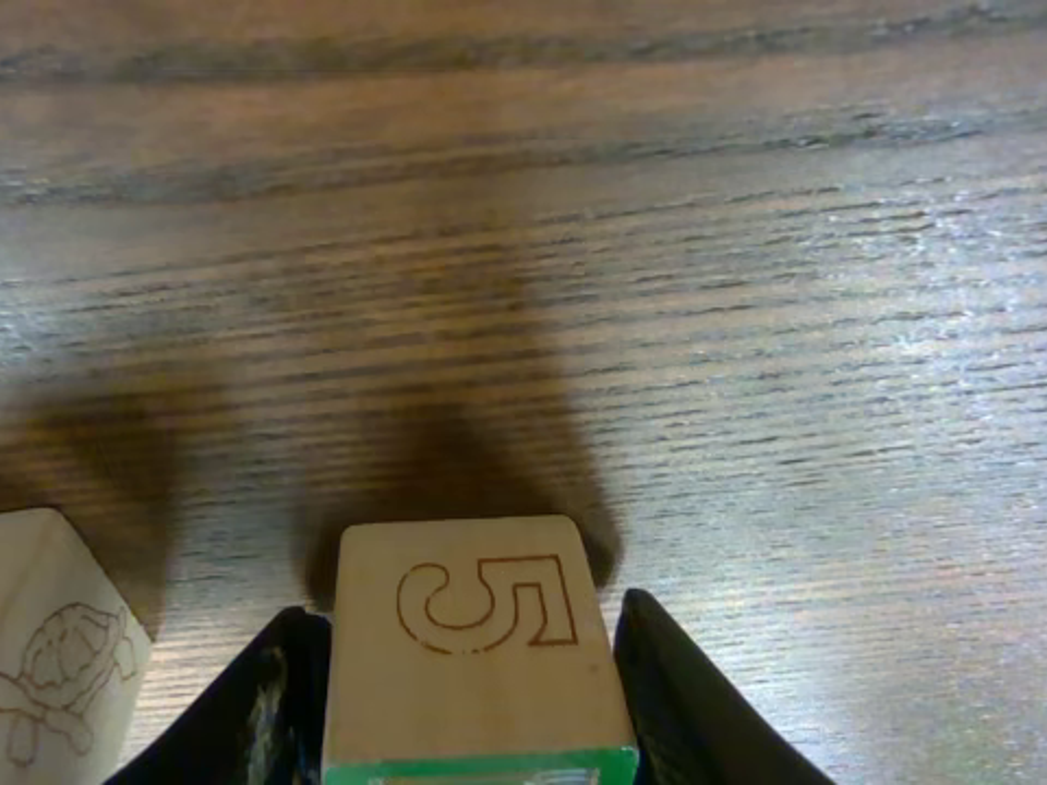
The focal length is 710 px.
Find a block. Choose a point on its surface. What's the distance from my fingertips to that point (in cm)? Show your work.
Where the fingertips would meet: at (439, 644), depth ≈ 9.5 cm
Block: at (476, 694), depth ≈ 7.2 cm
Forward = object depth - fingertip depth = 7.2 - 9.5 = -2.3 cm
Right of the fingertips ≈ 0.4 cm
Down from the fingertips ≈ -0.3 cm
Distance = √(forward² + right² + down²) = √((-2.3)² + 0.4² + (-0.3)²) = 2.4 cm
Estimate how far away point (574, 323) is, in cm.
7.5
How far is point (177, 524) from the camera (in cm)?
8.8
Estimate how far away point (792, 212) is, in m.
0.07
